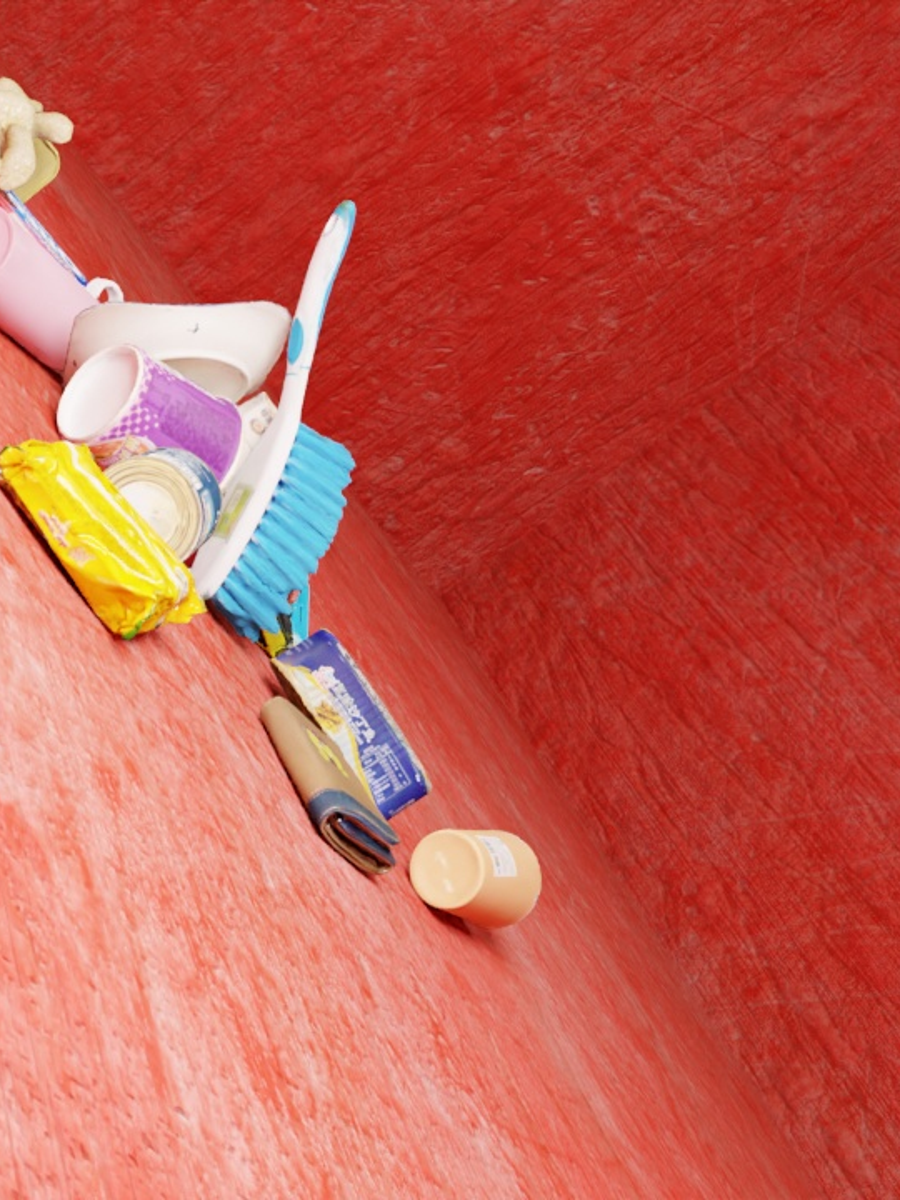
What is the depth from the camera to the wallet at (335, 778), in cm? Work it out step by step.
Edge pixels: (267, 700), (386, 872)
Real size across the view ≈ 14.1 cm
Size in pixels = √((386 - 267)² + (872 - 700)²) = 209 px
Focal length ≈ 1530 px
Distance = focal length × real size / size in pixels = 1530 × 14.1 / 209 = 103.2 cm
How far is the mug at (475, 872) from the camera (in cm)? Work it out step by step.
Edge pixels: (409, 878), (542, 878)
Real size across the view ≈ 10.2 cm
Size in pixels = 542 - 409 = 133 px
Distance = focal length × real size / size in pixels = 1530 × 10.2 / 133 = 117.3 cm
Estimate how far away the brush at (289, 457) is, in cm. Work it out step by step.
Edge pixels: (353, 202), (228, 621)
Real size across the view ≈ 32.1 cm
Size in pixels = √((353 - 228)² + (621 - 202)²) = 437 px
Distance = focal length × real size / size in pixels = 1530 × 32.1 / 437 = 112.4 cm
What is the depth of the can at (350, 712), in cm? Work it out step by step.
Edge pixels: (299, 642), (413, 802)
Real size across the view ≈ 14.6 cm
Size in pixels = √((413 - 299)² + (802 - 642)²) = 196 px
Distance = focal length × real size / size in pixels = 1530 × 14.6 / 196 = 114.0 cm
